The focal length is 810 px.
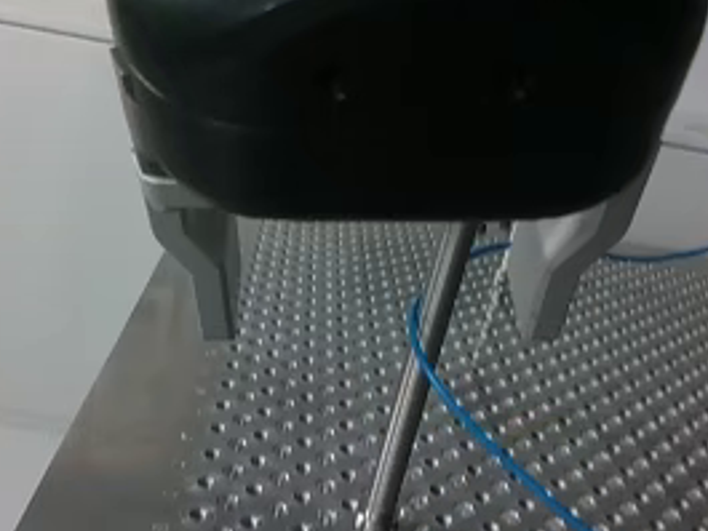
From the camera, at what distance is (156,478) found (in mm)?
325

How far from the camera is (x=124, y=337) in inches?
16.73

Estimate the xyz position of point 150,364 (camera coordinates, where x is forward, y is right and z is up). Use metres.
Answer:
(0.406, -0.103, -0.050)

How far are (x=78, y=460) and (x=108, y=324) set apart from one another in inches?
40.74

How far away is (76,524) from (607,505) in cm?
23.3

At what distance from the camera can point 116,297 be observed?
1.30m

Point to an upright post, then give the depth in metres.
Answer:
(418, 404), 0.301 metres

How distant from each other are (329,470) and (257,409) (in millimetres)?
53

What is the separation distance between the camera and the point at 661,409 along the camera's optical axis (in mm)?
478

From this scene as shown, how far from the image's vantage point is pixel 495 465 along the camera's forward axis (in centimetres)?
38.6

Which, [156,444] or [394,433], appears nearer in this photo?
[394,433]

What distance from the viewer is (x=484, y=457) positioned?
39.0cm

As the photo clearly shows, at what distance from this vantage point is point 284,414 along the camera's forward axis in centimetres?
38.8

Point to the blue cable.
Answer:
(500, 457)

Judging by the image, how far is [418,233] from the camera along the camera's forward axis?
693 mm

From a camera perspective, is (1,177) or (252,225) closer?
(252,225)

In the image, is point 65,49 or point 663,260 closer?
point 663,260

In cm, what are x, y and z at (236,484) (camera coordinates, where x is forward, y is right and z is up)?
(33.2, -4.9, -9.0)

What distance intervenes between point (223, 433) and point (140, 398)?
4.5cm
